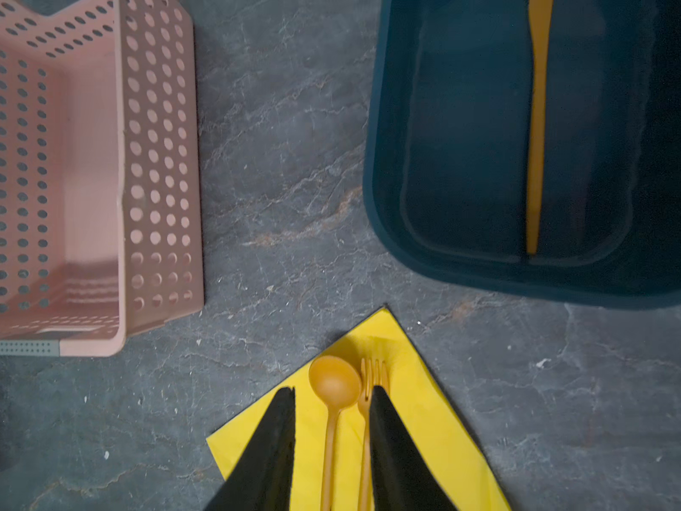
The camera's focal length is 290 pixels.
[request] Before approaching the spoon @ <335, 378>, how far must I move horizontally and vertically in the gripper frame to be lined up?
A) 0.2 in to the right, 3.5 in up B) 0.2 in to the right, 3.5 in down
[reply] B)
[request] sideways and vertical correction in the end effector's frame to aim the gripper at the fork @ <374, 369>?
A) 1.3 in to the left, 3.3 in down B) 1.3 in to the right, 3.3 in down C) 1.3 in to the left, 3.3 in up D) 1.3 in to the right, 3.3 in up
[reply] B)
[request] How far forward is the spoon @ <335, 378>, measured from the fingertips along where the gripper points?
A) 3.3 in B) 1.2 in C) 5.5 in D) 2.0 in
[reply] A)
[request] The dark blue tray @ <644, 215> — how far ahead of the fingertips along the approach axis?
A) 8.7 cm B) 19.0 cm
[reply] A)
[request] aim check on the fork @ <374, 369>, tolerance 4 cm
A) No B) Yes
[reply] A)
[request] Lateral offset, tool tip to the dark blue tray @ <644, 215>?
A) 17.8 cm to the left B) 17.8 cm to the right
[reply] B)
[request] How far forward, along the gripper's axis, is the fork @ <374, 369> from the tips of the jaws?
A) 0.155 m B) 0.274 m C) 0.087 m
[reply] C)
